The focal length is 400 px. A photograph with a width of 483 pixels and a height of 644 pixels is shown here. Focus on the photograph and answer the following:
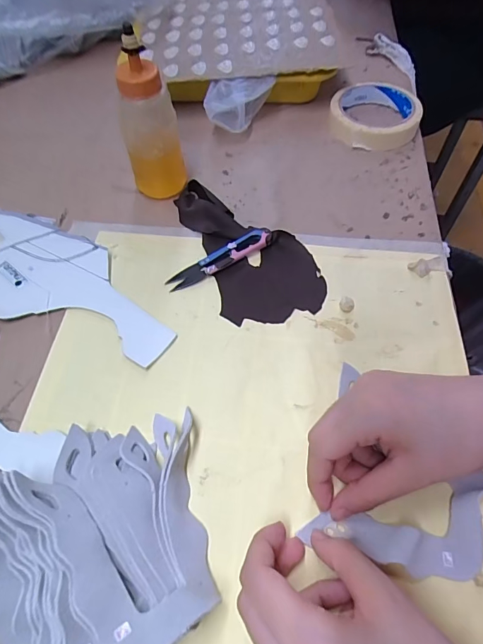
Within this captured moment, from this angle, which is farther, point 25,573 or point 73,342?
point 73,342

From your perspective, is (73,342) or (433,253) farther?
(433,253)

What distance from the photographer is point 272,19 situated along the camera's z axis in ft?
1.592

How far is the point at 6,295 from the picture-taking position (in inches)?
13.10

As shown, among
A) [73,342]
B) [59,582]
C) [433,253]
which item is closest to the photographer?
[59,582]

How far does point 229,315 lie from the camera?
0.322 metres

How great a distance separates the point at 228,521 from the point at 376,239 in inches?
10.37

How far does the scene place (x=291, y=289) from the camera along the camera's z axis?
0.332 metres

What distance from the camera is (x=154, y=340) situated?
1.023 ft

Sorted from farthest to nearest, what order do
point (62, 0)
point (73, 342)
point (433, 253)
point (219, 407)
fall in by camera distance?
point (62, 0) → point (433, 253) → point (73, 342) → point (219, 407)

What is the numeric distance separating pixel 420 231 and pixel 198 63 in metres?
0.305

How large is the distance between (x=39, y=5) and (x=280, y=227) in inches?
15.92

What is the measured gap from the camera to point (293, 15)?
1.618 feet

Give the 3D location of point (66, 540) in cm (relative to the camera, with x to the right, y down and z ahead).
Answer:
(-9.4, 11.7, 21.5)

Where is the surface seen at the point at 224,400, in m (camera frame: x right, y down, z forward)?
(-0.012, 0.056, 0.287)

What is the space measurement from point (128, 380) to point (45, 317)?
0.093 m

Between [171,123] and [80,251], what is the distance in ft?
0.448

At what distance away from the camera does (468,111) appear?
35.73 inches

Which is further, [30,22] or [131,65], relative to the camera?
[30,22]

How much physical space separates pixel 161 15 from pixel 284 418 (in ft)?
1.725

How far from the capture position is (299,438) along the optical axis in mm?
274

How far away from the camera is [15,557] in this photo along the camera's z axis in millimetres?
216

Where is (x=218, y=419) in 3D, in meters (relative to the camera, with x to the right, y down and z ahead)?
(-0.016, 0.068, 0.279)
